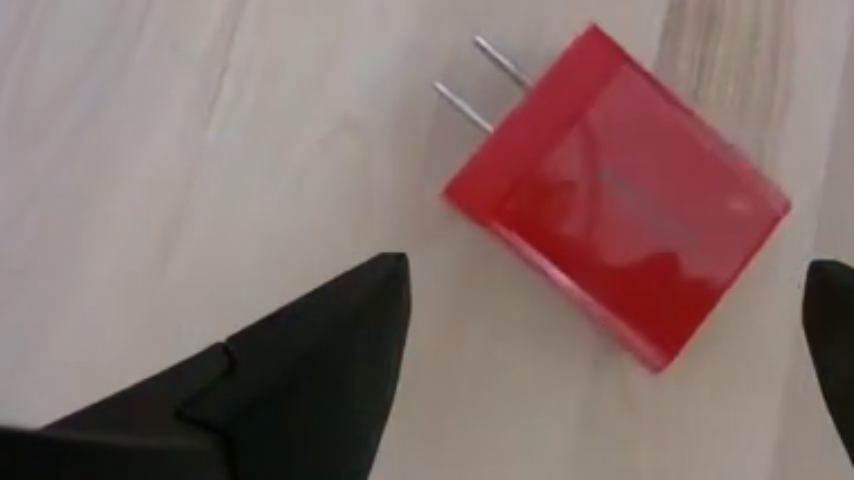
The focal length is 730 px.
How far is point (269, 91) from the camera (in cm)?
16.1
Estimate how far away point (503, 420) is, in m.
0.160
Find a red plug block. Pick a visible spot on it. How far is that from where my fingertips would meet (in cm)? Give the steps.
Where the fingertips would meet: pixel (603, 287), depth: about 11.0 cm
Red plug block: pixel (618, 194), depth: about 14.2 cm
Forward = object depth - fingertip depth = 14.2 - 11.0 = 3.2 cm
Right of the fingertips: about 0.6 cm
Down from the fingertips: about -1.2 cm
Distance = sqrt(forward^2 + right^2 + down^2) = sqrt(3.2^2 + 0.6^2 + (-1.2)^2) = 3.5 cm
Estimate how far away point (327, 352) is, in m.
0.077
